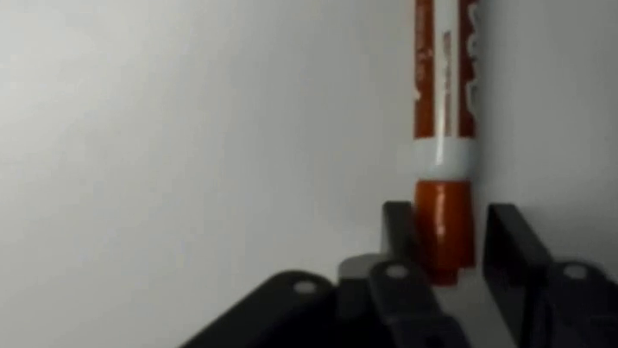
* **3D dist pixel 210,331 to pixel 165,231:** 7.5 cm.
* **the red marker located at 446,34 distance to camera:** 16.7 cm.
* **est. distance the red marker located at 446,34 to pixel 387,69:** 2.0 cm.
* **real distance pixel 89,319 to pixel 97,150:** 4.7 cm.
